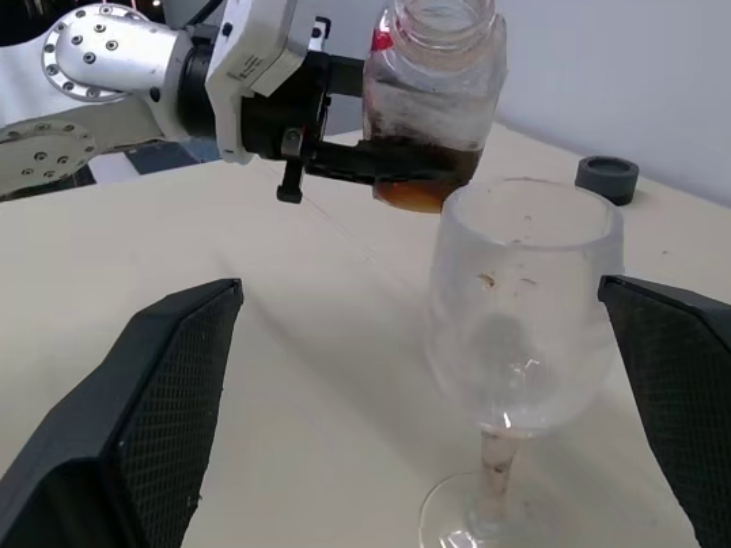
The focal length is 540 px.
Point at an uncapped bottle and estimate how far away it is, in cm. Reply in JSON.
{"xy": [432, 80], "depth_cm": 23.3}
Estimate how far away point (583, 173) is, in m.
0.60
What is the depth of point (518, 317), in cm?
17.9
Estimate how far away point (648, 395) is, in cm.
8.7
